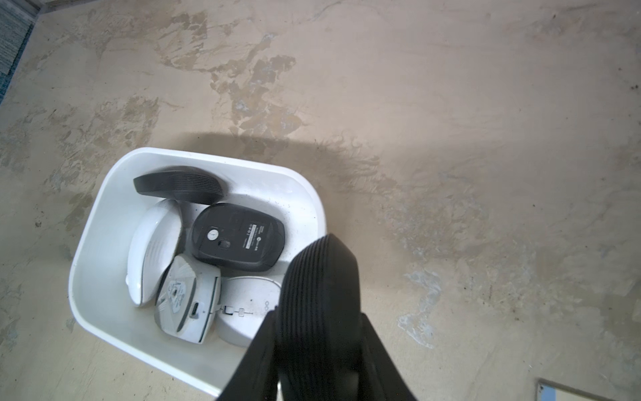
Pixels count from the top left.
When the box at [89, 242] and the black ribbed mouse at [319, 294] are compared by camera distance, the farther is the box.
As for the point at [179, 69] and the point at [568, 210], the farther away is the point at [179, 69].
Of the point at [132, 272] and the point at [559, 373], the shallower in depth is the point at [559, 373].
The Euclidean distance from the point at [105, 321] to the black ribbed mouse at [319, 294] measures 0.255 m.
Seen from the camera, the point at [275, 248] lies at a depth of 0.223 m.
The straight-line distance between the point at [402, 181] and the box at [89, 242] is 0.326 m.
